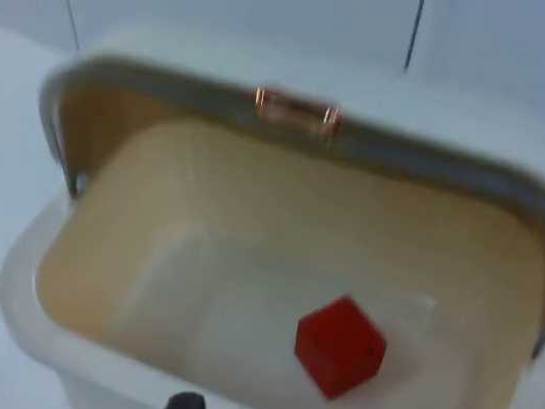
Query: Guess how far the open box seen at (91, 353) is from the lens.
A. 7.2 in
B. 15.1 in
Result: B
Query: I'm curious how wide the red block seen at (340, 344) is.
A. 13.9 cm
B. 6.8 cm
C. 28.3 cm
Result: B
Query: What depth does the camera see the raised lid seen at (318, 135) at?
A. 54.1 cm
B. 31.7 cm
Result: B
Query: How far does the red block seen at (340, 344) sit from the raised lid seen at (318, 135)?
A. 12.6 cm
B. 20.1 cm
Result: B
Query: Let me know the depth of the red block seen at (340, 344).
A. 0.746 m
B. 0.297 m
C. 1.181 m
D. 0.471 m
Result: D
